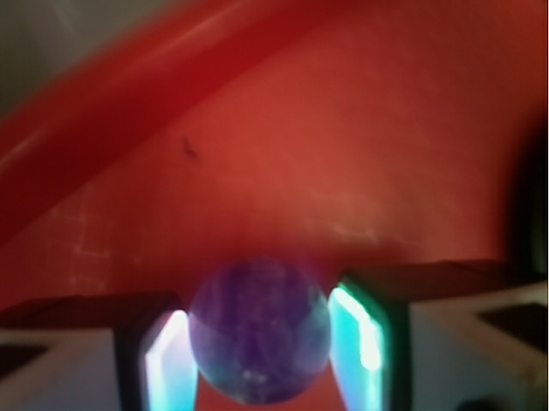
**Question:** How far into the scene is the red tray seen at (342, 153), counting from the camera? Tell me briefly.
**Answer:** In this image, the depth of the red tray seen at (342, 153) is roughly 7.0 cm.

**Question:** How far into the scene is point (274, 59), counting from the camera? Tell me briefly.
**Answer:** In this image, the depth of point (274, 59) is roughly 7.2 cm.

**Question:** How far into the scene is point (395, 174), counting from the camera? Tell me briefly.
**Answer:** In this image, the depth of point (395, 174) is roughly 7.0 cm.

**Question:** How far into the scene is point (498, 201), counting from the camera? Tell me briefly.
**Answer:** In this image, the depth of point (498, 201) is roughly 7.0 cm.

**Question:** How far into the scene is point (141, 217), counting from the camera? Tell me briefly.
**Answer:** In this image, the depth of point (141, 217) is roughly 6.8 cm.

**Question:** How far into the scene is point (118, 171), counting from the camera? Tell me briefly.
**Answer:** In this image, the depth of point (118, 171) is roughly 6.9 cm.

